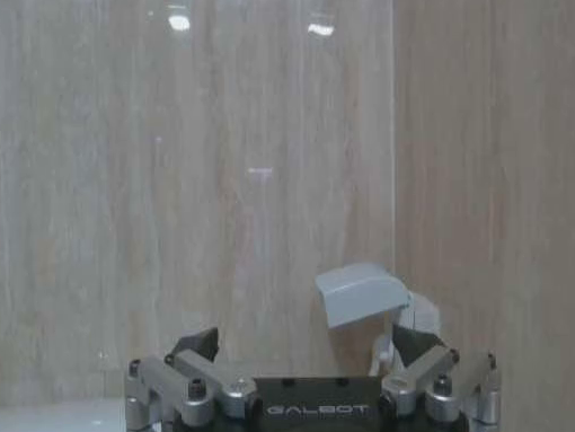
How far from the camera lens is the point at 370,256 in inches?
21.68

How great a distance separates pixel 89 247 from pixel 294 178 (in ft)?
1.065

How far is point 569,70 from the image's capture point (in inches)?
9.76

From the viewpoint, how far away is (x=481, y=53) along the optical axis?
13.70 inches

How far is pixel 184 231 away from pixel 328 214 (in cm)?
22.3

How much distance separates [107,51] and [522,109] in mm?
546

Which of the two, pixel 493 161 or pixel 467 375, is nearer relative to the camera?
pixel 467 375

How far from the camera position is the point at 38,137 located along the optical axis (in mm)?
546

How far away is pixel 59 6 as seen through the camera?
55.2cm

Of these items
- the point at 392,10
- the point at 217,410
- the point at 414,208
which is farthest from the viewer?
the point at 392,10

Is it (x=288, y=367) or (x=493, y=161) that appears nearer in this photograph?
(x=493, y=161)

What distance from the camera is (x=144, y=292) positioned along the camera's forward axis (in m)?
0.570

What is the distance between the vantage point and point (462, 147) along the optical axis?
381 millimetres

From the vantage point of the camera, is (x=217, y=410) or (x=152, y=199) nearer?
(x=217, y=410)

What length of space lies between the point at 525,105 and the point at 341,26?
0.342 meters

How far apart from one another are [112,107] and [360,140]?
14.95 inches

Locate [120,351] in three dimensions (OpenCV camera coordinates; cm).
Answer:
(-26.0, 15.8, 56.7)

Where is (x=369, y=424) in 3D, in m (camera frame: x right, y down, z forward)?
(0.026, 0.049, 0.113)

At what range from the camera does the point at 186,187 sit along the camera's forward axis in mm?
561

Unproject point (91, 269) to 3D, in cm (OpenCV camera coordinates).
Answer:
(-30.0, 6.1, 56.3)

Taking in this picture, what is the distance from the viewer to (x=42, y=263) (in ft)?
1.814

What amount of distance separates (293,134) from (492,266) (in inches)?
12.48

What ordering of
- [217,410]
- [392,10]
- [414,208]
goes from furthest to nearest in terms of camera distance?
[392,10] → [414,208] → [217,410]
